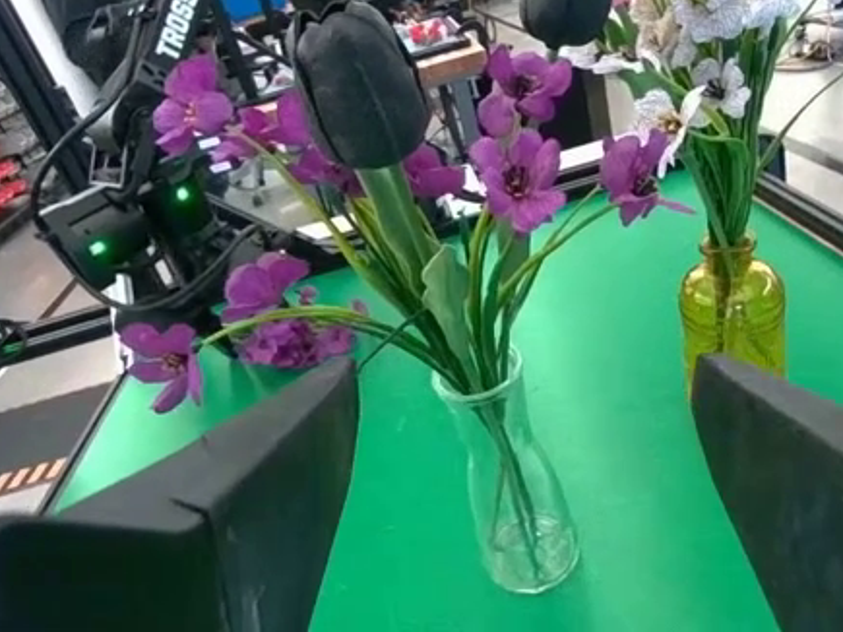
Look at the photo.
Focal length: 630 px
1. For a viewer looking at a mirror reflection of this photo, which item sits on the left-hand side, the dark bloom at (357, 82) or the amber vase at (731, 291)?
the amber vase
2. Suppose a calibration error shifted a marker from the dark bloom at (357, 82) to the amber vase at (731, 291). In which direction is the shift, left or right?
right
